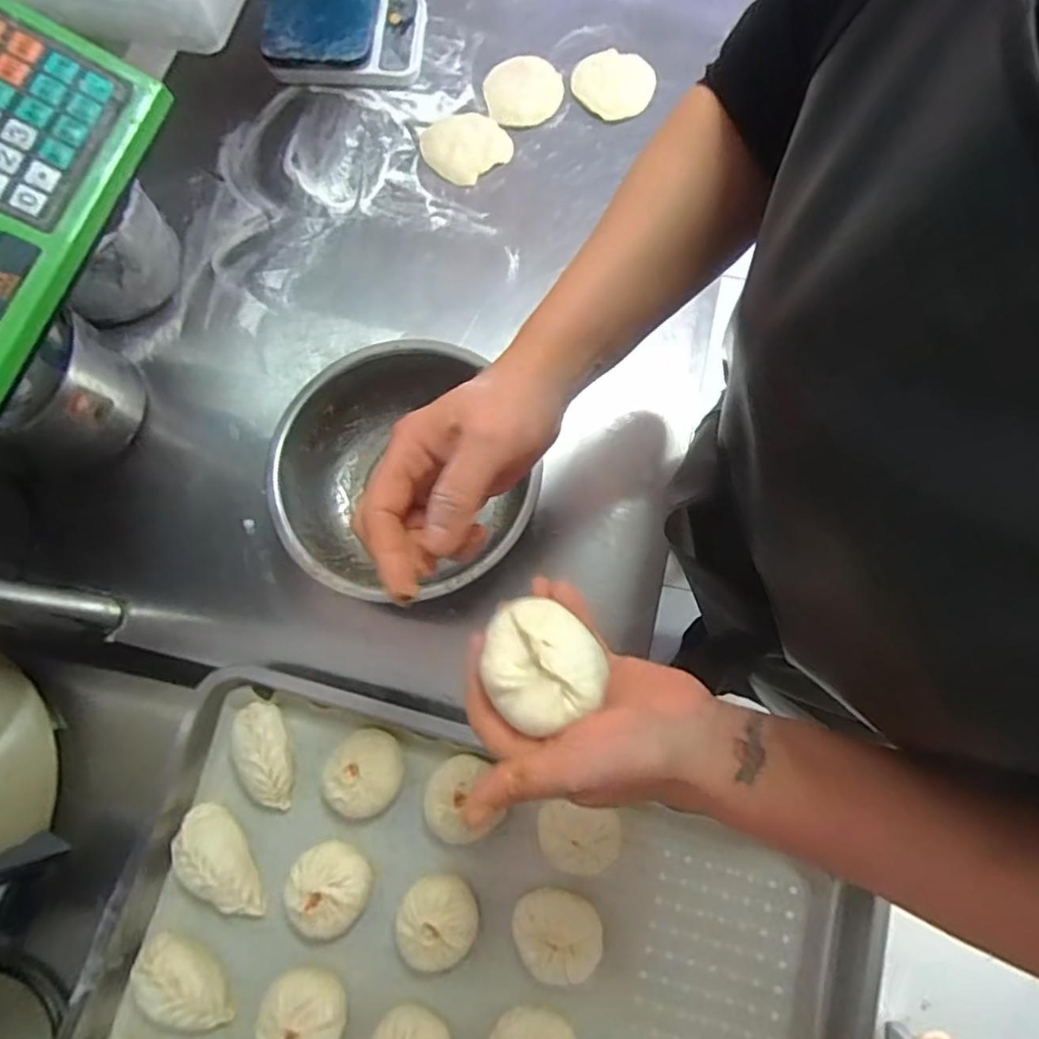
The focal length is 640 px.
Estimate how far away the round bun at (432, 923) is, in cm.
52.3
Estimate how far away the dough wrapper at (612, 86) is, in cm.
76.6
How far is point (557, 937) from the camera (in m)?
0.49
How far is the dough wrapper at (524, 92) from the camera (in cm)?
76.8
